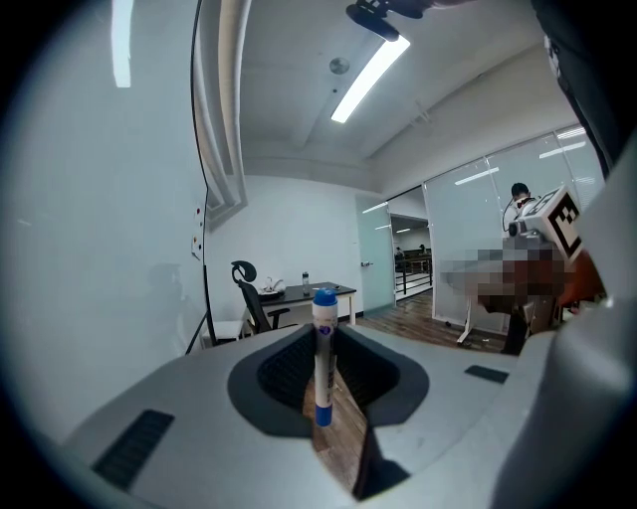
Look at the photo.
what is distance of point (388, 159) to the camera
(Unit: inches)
Looks like 104.7in.
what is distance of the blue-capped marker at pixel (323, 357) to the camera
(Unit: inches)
Looks like 3.9in.
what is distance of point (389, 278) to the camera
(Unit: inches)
Looks like 112.6in.
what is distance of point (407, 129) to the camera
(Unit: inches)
Looks like 80.5in.
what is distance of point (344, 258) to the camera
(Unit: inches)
Looks like 99.5in.
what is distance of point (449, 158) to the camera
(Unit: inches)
Looks like 61.4in.
